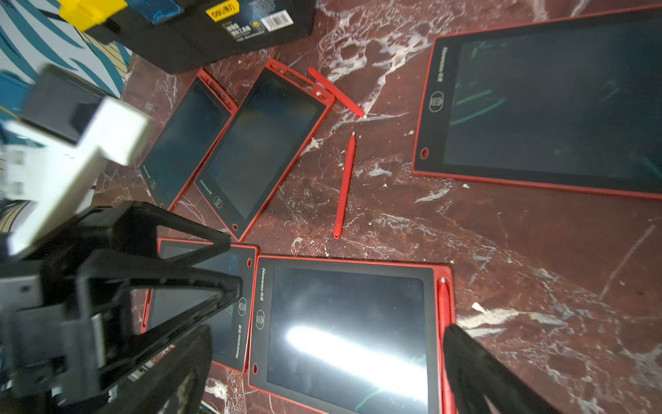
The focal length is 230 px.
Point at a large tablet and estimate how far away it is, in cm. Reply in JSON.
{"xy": [541, 105], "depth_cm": 20.2}
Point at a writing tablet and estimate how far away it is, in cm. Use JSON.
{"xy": [286, 105], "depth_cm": 32.6}
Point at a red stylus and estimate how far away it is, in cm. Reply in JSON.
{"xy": [352, 140], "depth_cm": 27.5}
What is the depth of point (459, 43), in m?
0.24
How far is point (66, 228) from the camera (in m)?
0.14
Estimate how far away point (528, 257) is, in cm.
19.2
